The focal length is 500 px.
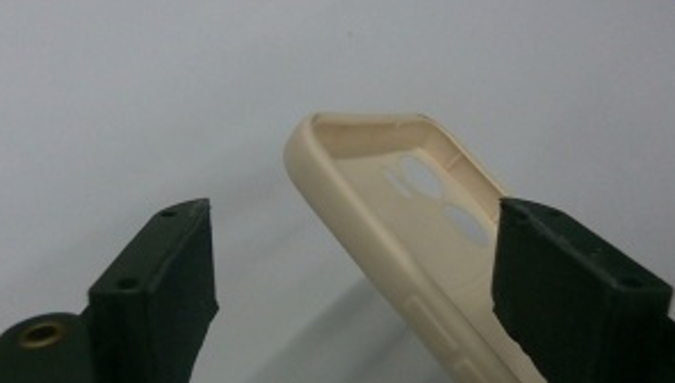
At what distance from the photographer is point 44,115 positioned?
0.772 feet

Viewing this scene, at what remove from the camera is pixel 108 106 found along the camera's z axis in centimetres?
24.5

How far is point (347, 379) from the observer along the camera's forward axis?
0.197m

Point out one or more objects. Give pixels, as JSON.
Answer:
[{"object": "case", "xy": [404, 222]}]

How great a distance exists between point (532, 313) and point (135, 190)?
186mm

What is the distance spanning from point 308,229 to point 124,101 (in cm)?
11.6

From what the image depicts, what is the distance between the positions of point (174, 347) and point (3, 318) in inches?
6.03

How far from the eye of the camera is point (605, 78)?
12.72 inches

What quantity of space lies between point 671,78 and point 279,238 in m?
0.286

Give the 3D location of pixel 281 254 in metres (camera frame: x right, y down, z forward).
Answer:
(-0.025, 0.028, 0.221)

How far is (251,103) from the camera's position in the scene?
263 millimetres

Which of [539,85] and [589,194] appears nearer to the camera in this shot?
[589,194]

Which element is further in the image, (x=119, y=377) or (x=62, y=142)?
(x=62, y=142)

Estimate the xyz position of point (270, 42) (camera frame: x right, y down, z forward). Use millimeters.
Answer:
(-40, -88, 290)

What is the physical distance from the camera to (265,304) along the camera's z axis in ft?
0.678

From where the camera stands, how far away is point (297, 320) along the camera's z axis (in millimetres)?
206

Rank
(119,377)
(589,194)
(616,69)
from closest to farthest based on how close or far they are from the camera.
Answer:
(119,377), (589,194), (616,69)

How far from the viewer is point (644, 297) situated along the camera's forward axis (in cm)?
6.9
